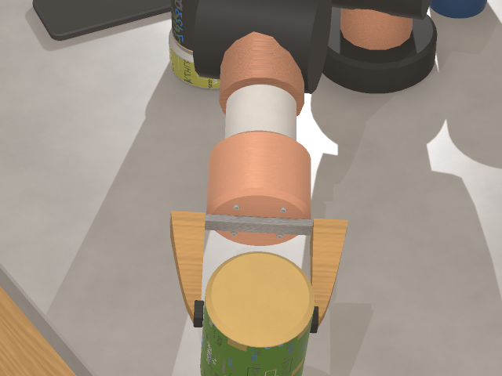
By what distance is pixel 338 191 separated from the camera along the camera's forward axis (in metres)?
1.380

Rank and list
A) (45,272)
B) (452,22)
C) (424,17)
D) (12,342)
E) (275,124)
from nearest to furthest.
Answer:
(275,124), (45,272), (424,17), (452,22), (12,342)

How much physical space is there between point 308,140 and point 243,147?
9.74 inches

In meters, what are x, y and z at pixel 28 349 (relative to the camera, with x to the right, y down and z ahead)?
(-0.300, 0.218, 2.208)

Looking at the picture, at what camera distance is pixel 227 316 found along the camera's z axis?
1.088 metres

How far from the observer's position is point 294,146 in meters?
1.198

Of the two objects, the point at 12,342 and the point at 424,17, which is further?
the point at 12,342

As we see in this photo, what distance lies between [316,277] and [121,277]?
8.18 inches

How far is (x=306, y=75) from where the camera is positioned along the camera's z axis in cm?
125.8

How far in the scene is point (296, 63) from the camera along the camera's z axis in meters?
1.254

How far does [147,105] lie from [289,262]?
393 millimetres

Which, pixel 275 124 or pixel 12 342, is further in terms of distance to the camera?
pixel 12 342

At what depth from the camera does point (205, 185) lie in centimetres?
138.7

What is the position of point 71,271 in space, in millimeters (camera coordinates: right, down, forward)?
(-144, 67, 1313)

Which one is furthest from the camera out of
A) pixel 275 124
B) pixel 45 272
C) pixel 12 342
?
pixel 12 342

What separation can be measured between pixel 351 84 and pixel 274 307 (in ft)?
1.382

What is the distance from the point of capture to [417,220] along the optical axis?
135.2 centimetres

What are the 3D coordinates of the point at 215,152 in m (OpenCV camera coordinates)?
(-0.026, -0.026, 1.206)

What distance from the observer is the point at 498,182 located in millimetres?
1386

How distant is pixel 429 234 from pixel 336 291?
10.2cm

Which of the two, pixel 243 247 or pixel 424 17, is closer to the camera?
pixel 243 247

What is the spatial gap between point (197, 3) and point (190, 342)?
0.326 metres

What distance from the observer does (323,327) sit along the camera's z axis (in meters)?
1.265
